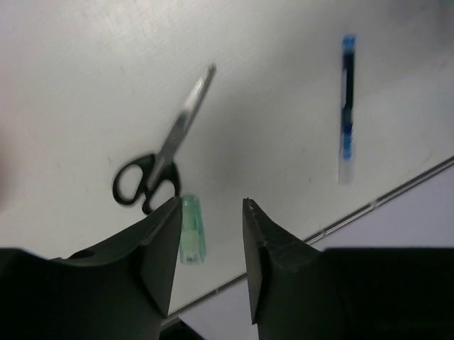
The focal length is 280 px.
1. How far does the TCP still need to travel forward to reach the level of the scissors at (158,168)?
3.5 inches forward.
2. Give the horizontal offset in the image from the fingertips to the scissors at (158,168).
Best guess: 2.2 inches to the left.
